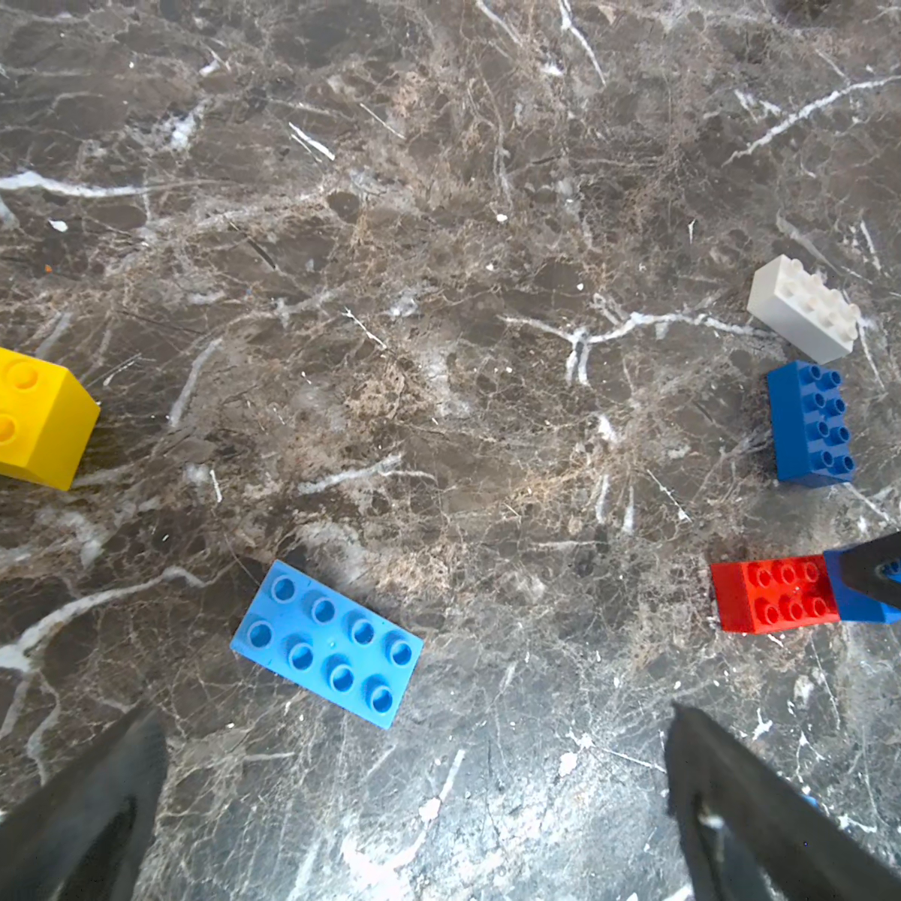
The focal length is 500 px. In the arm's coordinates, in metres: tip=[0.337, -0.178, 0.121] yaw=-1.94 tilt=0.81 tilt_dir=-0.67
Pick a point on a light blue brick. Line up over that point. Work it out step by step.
Light blue brick: at (328, 645)
Going straight down, the gripper lands at: (340, 680)
Offset right in the picture ≈ -0.004 m
Offset up in the picture ≈ 0.010 m
Picture right, in the arm's axes = (cos(yaw), sin(yaw)) = (cos(-1.94), sin(-1.94)) = (-0.361, -0.933)
Picture up, in the arm's axes = (-sin(yaw), cos(yaw)) = (0.933, -0.361)
Move = offset right × picture right + offset up × picture up = -0.004 × (-0.361, -0.933) + 0.010 × (0.933, -0.361) = (0.011, 0.000) m
New position = tip + move = (0.337, -0.178) + (0.011, 0.000) = (0.348, -0.178) m
Length of the move = √(0.011² + 0.000²) = 0.011 m
Already lined up (within 0.02 m)? 0.011 < 0.02, so yes
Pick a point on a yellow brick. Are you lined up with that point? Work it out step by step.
Yellow brick: at (0, 408)
Going straight down, the gripper lands at: (340, 680)
Offset right in the picture ≈ -0.109 m
Offset up in the picture ≈ 0.076 m
Picture right, in the arm's axes = (cos(yaw), sin(yaw)) = (cos(-1.94), sin(-1.94)) = (-0.361, -0.933)
Picture up, in the arm's axes = (-sin(yaw), cos(yaw)) = (0.933, -0.361)
Move = offset right × picture right + offset up × picture up = -0.109 × (-0.361, -0.933) + 0.076 × (0.933, -0.361) = (0.110, 0.074) m
New position = tip + move = (0.337, -0.178) + (0.110, 0.074) = (0.447, -0.104) m
Length of the move = √(0.110² + 0.074²) = 0.133 m
Lined up (within 0.02 m)? 0.133 ≥ 0.02, so no
